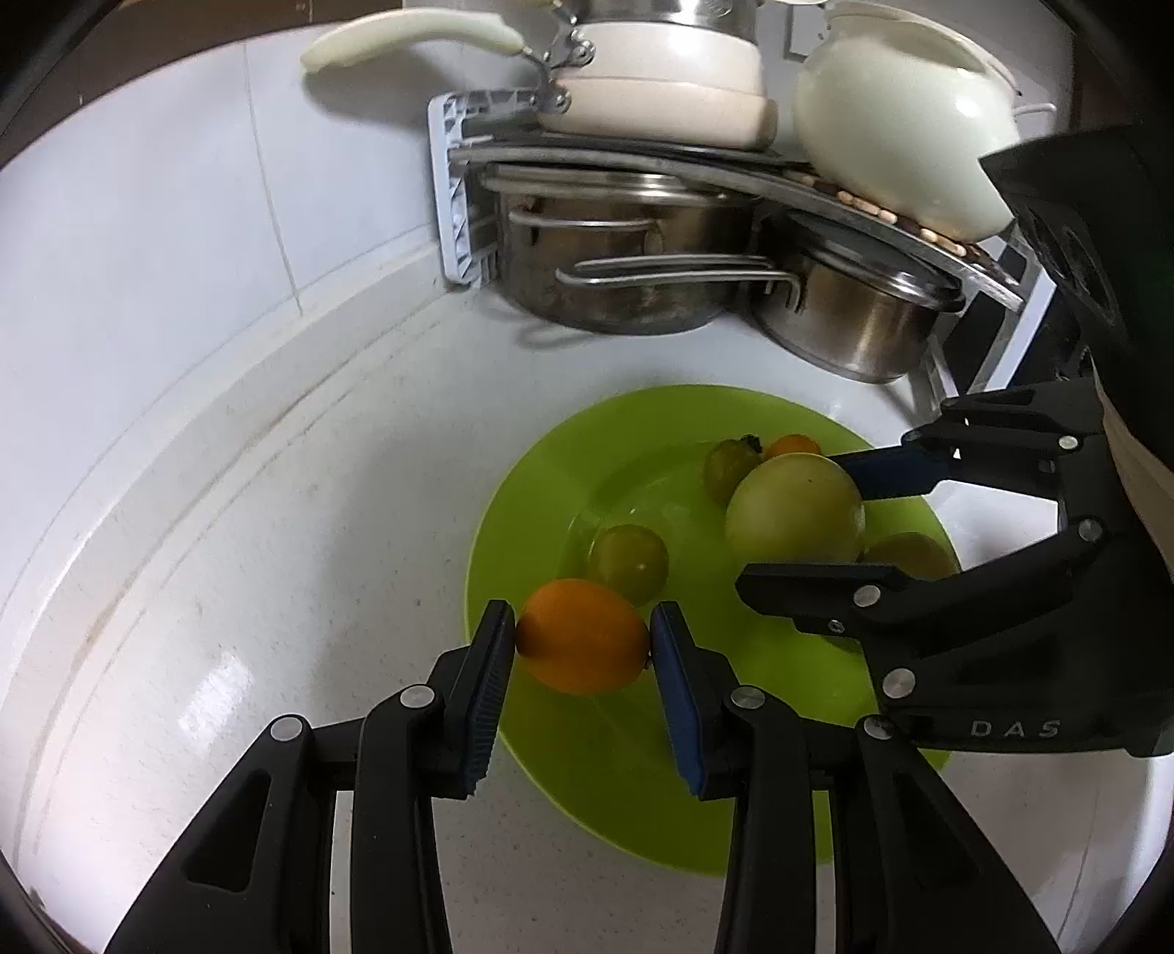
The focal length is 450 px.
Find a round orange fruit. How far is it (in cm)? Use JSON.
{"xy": [580, 637], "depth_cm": 10.9}
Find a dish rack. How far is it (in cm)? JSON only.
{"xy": [475, 127], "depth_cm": 23.4}
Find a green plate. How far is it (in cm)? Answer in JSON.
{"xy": [621, 461], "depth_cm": 20.4}
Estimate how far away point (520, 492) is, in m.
0.18
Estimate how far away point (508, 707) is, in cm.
12.8
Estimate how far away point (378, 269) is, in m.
0.27
